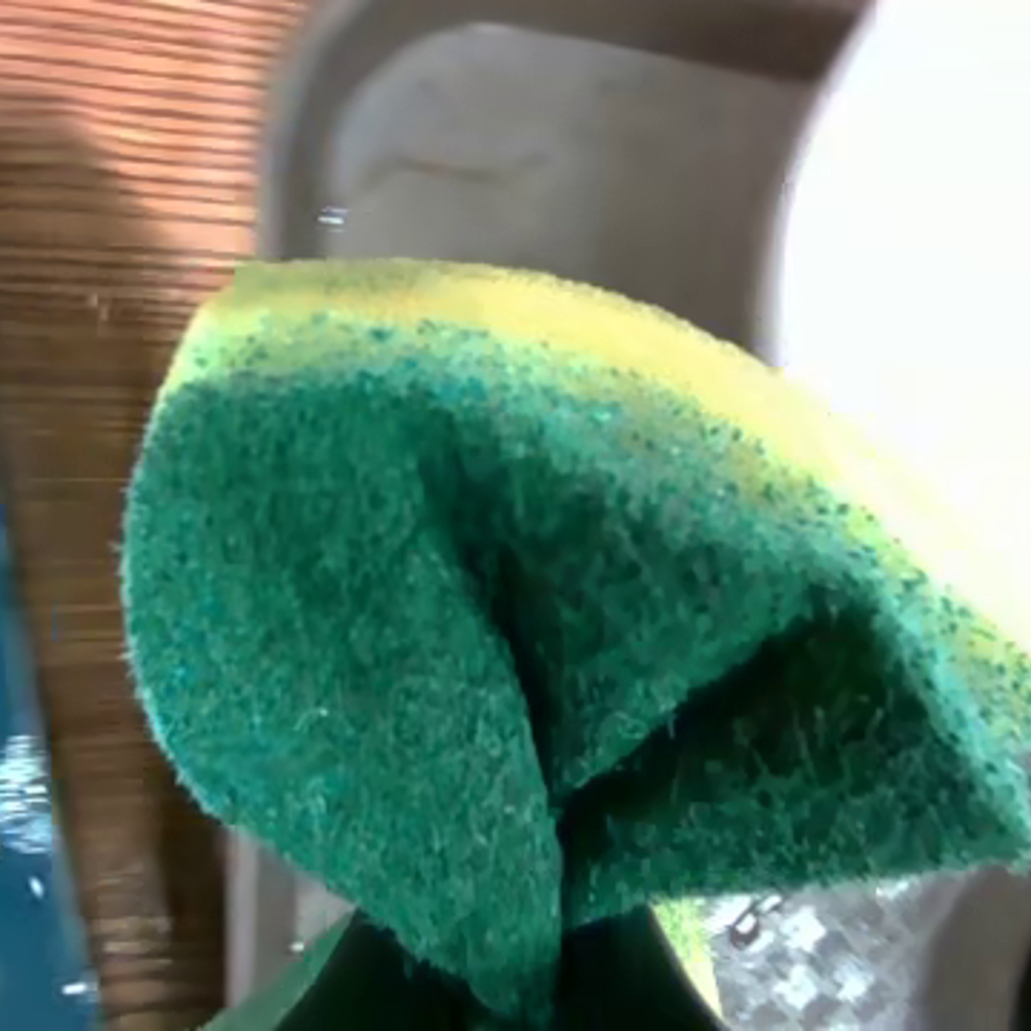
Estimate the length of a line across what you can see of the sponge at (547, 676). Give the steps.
True size ≈ 5.0 cm
Edges: (375, 920), (766, 369)
Apparent size = √((766 − 375)² + (920 − 369)²) = 676 px
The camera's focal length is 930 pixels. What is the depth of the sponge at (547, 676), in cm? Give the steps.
Distance = focal length × true size ÷ apparent size = 930 × 5.0 ÷ 676 = 6.9 cm
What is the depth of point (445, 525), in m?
0.065
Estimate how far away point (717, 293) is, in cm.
19.2
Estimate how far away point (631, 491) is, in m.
0.063
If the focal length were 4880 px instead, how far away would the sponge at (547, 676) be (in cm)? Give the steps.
Distance = focal length × true size ÷ apparent size = 4880 × 5.0 ÷ 676 = 36.1 cm
